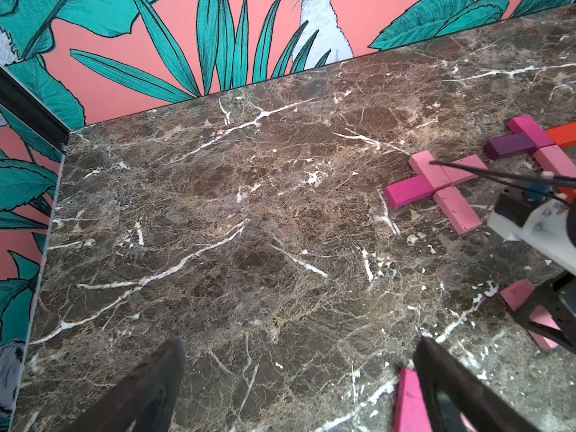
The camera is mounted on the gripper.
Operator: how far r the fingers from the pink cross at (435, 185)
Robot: 12.9 in
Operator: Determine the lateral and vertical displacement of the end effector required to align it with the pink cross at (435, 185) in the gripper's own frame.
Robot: right by 7.6 in; down by 1.5 in
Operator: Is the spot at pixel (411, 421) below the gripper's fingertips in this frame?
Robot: yes
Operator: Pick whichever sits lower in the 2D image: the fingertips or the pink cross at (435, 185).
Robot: the fingertips
